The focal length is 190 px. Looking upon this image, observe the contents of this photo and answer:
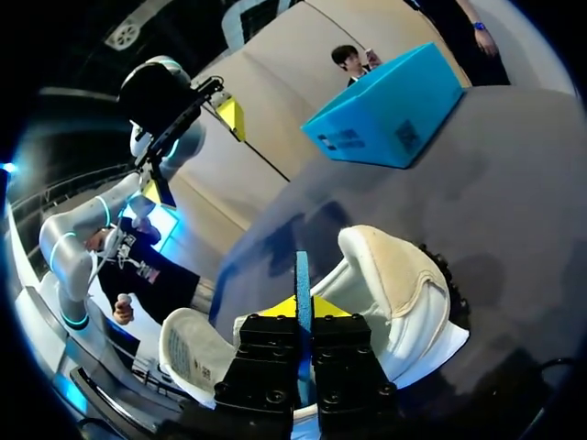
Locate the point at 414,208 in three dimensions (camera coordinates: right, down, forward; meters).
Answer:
(0.139, -0.022, 0.222)

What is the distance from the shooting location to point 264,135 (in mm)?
1426

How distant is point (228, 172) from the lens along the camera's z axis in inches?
61.24

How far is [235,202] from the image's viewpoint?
175.5cm

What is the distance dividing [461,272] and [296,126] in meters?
1.66

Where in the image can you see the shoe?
(395,276)

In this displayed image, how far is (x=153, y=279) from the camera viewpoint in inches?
28.91

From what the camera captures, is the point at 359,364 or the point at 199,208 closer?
the point at 359,364

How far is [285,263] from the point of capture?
383 mm

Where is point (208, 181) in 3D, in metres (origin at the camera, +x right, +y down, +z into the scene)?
(-0.921, -0.418, 1.618)

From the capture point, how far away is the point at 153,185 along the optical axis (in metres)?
0.13

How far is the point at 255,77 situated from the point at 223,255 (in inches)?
71.88

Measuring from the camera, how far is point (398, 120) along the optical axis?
24.4cm

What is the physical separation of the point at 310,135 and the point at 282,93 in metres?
1.25

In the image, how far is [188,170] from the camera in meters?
1.55

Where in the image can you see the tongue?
(192,353)

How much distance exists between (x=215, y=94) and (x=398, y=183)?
0.909 ft

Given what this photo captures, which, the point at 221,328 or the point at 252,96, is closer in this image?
the point at 221,328

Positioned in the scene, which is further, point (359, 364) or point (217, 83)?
point (217, 83)

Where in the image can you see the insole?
(302, 276)
